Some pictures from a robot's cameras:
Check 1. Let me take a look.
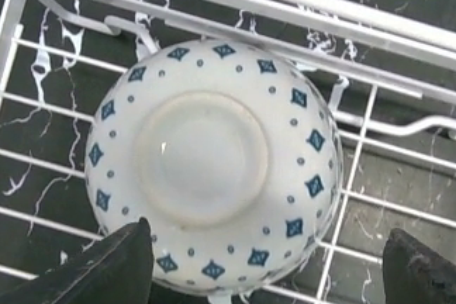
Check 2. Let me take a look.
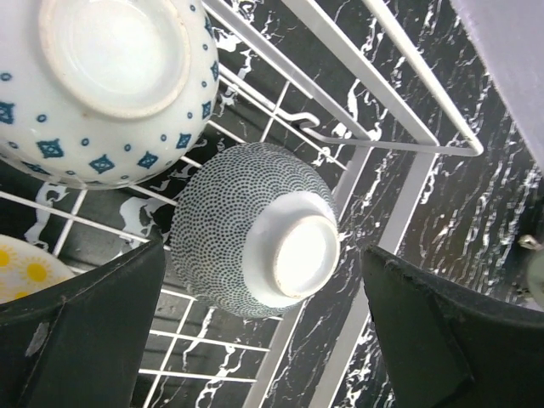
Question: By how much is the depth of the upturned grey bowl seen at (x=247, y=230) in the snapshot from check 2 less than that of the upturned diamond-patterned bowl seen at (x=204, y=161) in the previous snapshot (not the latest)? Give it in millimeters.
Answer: 36 millimetres.

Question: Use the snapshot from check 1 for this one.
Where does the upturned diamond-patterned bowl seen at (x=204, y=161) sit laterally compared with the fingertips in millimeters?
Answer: Left 24 millimetres.

